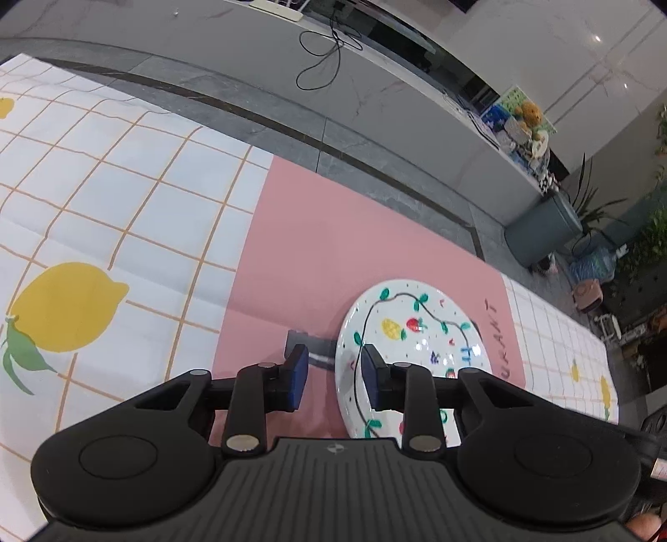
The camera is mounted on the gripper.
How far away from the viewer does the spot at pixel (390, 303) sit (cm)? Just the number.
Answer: 20.1
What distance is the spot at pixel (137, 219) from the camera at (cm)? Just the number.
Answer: 14.9
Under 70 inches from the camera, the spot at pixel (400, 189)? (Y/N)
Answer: Y
